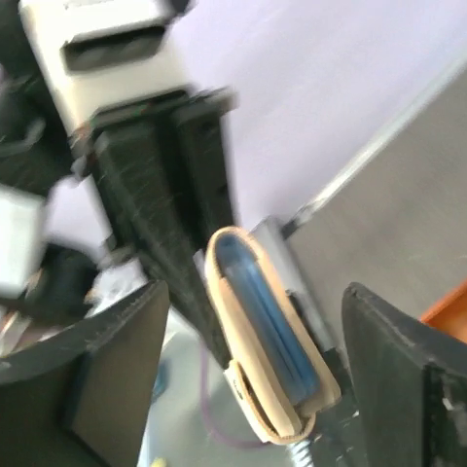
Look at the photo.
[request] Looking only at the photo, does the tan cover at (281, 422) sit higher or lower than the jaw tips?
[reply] Lower
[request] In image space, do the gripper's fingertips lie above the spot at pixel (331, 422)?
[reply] Yes
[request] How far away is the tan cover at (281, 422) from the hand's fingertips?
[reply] About 46 millimetres
